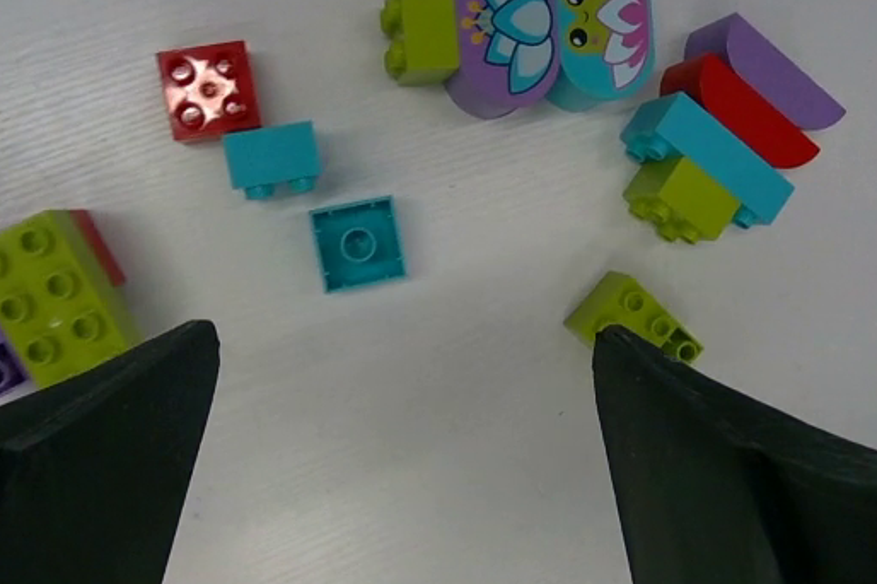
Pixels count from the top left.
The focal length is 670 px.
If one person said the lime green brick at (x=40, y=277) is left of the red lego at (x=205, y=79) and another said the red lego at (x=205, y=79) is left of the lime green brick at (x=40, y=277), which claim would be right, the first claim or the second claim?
the first claim
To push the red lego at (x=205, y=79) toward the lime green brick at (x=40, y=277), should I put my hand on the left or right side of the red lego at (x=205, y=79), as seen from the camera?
right
